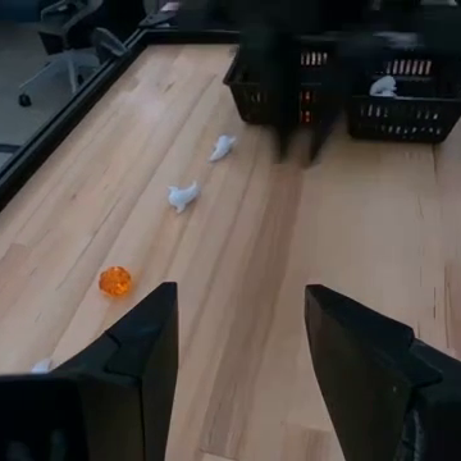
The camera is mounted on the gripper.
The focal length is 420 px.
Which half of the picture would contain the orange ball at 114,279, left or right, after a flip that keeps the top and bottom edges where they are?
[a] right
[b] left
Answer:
[a]
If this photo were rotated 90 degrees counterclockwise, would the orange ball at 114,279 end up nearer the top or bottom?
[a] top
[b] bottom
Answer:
[b]
